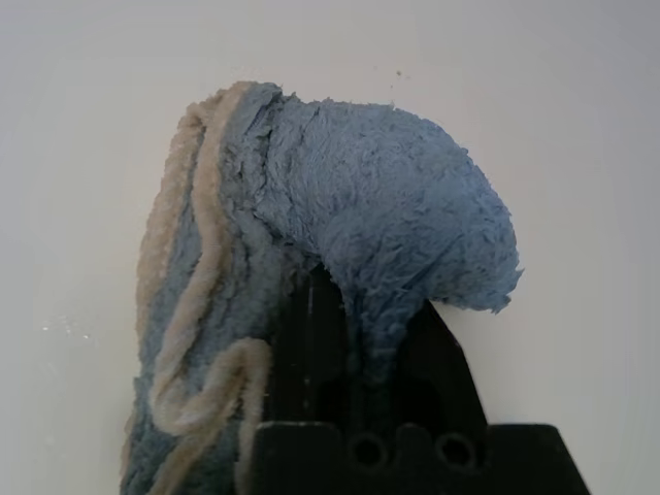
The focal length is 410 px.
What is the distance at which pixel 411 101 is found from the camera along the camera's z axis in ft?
0.595

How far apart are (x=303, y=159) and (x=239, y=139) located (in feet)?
0.060

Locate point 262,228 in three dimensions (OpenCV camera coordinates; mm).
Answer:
(-15, -5, 102)

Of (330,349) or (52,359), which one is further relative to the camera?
(52,359)

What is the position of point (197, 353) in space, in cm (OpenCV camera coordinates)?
(-2.9, 2.4, 9.2)

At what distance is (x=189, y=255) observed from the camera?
98 millimetres

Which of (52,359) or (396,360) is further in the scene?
(52,359)

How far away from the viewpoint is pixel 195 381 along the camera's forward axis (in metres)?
0.090

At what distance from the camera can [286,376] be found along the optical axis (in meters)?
0.077

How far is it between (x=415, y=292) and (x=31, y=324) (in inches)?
4.32

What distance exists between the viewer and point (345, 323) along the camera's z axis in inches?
3.43

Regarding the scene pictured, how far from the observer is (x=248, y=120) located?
0.106 metres

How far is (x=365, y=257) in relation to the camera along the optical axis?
87 millimetres

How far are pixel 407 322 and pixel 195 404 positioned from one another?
0.049 m

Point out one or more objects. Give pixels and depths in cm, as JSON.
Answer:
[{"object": "rag", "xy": [371, 206], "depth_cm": 9.0}]

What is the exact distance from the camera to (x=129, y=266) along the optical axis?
128mm

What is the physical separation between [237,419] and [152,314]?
1.25 inches
